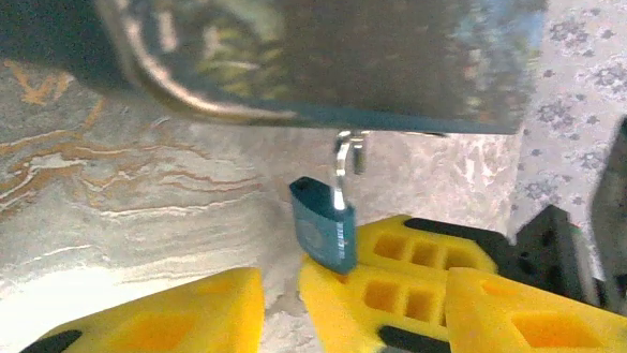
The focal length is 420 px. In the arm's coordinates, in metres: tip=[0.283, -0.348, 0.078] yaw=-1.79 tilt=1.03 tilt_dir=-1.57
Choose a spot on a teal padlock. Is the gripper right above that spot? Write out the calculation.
Teal padlock: pixel (323, 209)
Where the gripper would land: (172, 221)
Offset right in the picture ~ 0.025 m
Offset up in the picture ~ 0.003 m
Picture right, in the arm's axes = (cos(yaw), sin(yaw)) = (cos(-1.79), sin(-1.79)) = (-0.217, -0.976)
Picture up, in the arm's axes = (-sin(yaw), cos(yaw)) = (0.976, -0.217)
Move = offset right * picture right + offset up * picture up = 0.025 * (-0.217, -0.976) + 0.003 * (0.976, -0.217) = (-0.002, -0.025) m
Target = tip + move = (0.283, -0.348) + (-0.002, -0.025) = (0.281, -0.373) m
Length of the move = sqrt((-0.002)**2 + (-0.025)**2) = 0.025 m
Lined up (within 0.02 m)? 0.025 >= 0.02, so no
